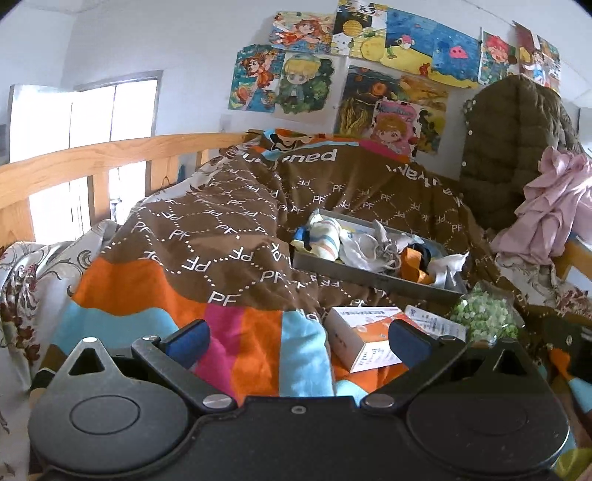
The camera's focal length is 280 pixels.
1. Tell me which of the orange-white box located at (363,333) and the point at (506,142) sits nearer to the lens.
orange-white box located at (363,333)
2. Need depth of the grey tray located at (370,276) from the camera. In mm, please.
487
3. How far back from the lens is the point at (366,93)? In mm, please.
1133
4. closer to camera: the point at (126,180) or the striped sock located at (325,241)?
striped sock located at (325,241)
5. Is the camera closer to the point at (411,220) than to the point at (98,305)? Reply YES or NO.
NO.
